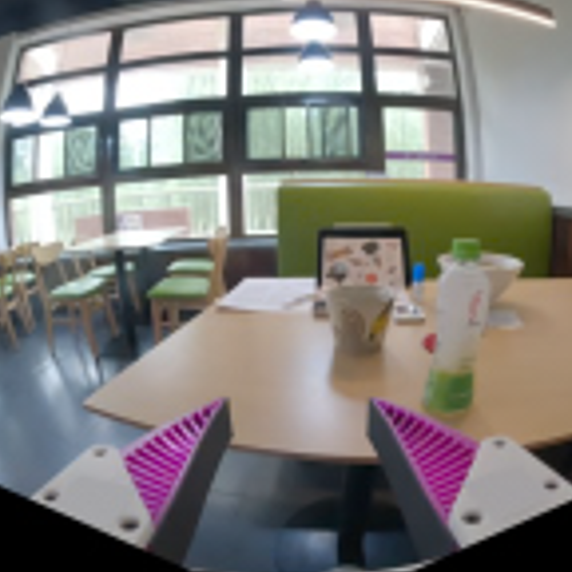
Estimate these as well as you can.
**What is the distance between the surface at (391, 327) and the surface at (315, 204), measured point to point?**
about 0.96 m

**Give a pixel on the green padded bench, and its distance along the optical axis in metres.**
(415, 224), 1.41 m

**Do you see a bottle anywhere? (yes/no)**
yes

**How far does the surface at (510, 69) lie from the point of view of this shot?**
about 1.72 m

